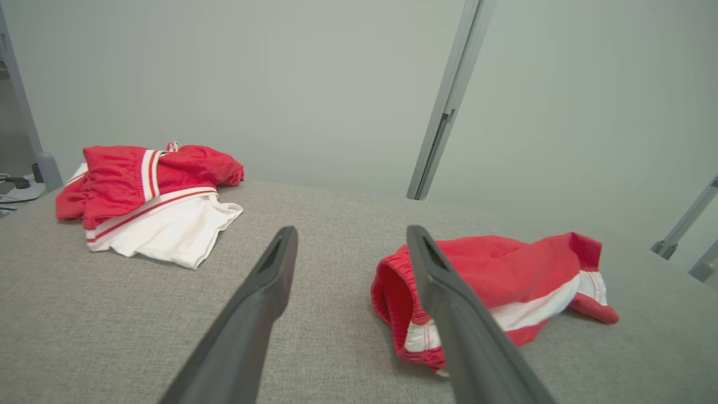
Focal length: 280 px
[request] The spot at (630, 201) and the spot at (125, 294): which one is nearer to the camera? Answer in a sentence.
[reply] Comparing the spot at (630, 201) and the spot at (125, 294), the smaller distance from the camera belongs to the spot at (125, 294).
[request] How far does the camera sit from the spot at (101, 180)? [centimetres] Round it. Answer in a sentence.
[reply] The spot at (101, 180) sits 28 cm from the camera.
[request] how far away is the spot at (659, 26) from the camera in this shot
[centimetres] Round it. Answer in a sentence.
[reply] Judging by eye, the spot at (659, 26) is 63 cm from the camera.
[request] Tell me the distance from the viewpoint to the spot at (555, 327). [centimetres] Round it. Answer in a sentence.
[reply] The distance between the lens and the spot at (555, 327) is 27 cm.
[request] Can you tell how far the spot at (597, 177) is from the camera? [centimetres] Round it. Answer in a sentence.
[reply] The spot at (597, 177) has a depth from the camera of 85 cm.
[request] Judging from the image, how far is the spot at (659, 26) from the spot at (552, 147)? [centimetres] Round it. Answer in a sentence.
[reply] The distance from the spot at (659, 26) to the spot at (552, 147) is 37 cm.
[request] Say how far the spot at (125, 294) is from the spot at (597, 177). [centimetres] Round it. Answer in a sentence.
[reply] The spot at (125, 294) and the spot at (597, 177) are 115 cm apart.
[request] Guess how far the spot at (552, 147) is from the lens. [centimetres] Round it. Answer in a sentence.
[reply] From the lens, the spot at (552, 147) is about 79 cm away.
